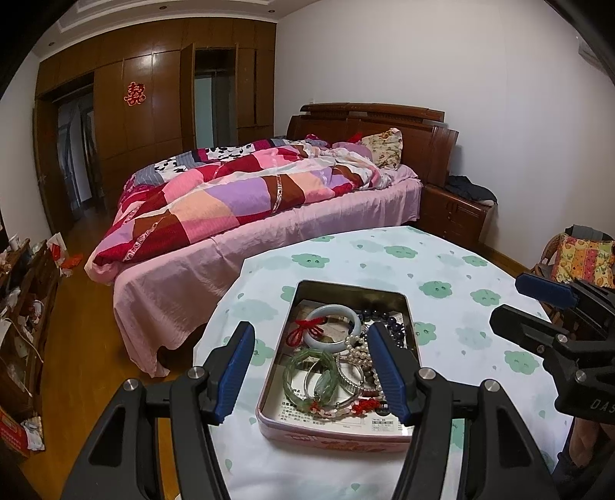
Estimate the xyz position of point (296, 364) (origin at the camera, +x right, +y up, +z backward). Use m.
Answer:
(-0.014, -0.108, -0.242)

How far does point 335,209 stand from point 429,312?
0.847m

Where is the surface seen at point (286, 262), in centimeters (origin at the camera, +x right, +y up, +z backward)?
(-4.2, 0.5, -41.5)

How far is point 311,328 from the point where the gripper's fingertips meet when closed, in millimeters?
154

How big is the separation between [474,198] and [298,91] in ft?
8.370

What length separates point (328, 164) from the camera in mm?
1352

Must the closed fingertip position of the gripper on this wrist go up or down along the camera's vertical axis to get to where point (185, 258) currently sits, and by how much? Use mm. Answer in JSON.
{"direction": "up", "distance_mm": 56}

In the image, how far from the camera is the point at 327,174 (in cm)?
123.0

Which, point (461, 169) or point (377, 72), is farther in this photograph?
point (377, 72)

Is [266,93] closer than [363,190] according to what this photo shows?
No

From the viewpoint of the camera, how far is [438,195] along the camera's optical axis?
1448 mm

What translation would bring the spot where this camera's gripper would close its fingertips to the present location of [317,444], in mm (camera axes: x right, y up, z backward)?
(7, -121, -31)

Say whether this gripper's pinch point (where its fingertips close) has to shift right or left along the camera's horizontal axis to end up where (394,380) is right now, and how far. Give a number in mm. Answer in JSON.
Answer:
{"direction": "right", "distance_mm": 31}

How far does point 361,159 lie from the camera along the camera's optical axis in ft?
4.667

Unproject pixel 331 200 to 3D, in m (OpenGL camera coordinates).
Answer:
(0.107, 0.316, -1.135)

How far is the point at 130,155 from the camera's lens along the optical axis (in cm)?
203.2

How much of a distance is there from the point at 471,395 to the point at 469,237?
1.673m

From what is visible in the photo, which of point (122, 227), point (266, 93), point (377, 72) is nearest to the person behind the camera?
point (122, 227)

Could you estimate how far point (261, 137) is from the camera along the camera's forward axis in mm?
3117

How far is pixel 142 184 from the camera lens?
1186 millimetres

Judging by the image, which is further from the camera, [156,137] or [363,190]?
[156,137]

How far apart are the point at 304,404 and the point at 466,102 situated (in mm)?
2133

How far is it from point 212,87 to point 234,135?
48.51 inches

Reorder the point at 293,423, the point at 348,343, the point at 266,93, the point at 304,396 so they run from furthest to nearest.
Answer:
the point at 266,93, the point at 348,343, the point at 304,396, the point at 293,423

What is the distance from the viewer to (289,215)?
978mm

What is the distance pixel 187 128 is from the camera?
229.7cm

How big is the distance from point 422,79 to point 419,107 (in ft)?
1.058
